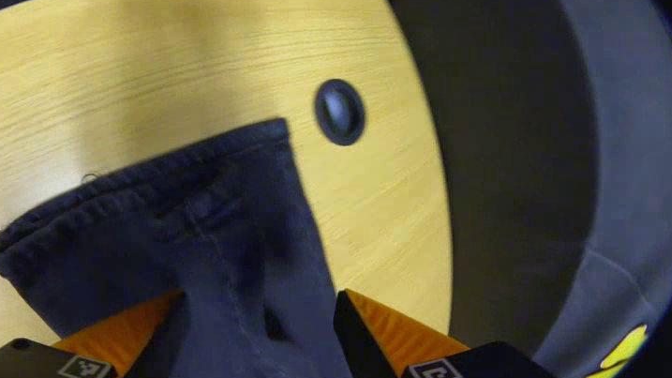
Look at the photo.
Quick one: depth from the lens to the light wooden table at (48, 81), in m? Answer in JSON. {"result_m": 0.116}
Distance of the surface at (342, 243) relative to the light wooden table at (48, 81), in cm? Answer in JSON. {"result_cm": 30.2}
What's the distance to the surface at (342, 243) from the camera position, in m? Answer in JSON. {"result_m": 0.298}
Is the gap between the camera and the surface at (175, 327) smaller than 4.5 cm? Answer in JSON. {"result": false}
